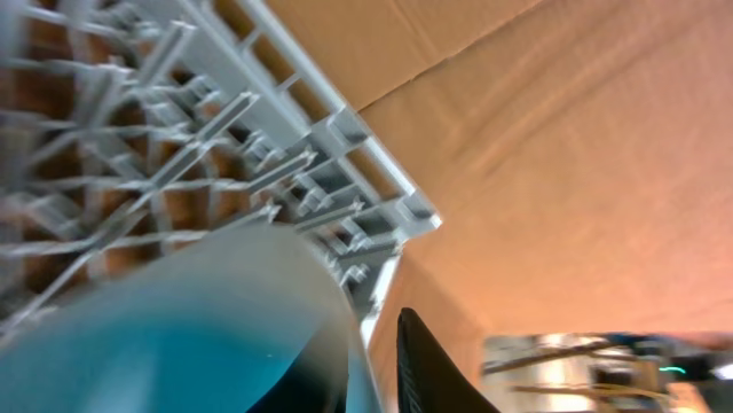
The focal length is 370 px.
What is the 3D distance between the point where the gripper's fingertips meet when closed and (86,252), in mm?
205

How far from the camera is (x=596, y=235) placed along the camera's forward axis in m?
0.35

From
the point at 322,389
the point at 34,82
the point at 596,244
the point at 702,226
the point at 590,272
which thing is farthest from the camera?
the point at 590,272

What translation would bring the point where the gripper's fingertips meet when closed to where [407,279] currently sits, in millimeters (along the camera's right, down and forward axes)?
(54, 55, 357)

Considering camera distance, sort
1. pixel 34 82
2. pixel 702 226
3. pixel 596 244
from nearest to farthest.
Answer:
pixel 34 82 → pixel 702 226 → pixel 596 244

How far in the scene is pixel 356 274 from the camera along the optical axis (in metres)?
0.37

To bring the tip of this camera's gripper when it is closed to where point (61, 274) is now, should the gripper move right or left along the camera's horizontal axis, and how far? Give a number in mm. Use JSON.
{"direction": "left", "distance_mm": 173}

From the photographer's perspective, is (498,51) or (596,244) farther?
(596,244)

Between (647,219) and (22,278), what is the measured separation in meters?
0.45

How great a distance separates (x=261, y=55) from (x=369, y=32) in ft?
0.27

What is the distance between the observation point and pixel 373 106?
31.3 cm

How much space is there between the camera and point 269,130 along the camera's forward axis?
318 millimetres

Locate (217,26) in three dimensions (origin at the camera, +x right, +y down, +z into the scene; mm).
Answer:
(-105, -128, 265)

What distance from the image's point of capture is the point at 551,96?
0.26 meters

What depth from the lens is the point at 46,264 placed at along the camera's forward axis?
20.8cm

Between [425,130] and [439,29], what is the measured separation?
0.09m

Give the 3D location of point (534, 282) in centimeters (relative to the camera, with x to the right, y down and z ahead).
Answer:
(19.8, 9.0, 42.9)

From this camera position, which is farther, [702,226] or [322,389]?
[702,226]

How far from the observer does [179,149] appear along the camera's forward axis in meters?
0.28

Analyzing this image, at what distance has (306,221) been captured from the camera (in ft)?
1.05

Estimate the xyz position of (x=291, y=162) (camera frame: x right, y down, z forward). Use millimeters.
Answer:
(-51, -30, 266)

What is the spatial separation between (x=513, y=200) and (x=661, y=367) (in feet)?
5.20

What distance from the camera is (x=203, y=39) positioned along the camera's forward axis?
0.893 ft

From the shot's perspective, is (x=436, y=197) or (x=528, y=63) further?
(x=436, y=197)

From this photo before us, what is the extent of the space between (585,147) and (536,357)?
6.279 ft

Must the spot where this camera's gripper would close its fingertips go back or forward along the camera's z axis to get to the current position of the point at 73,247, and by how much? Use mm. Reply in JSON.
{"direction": "forward", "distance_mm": 120}

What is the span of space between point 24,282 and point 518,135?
0.33 meters
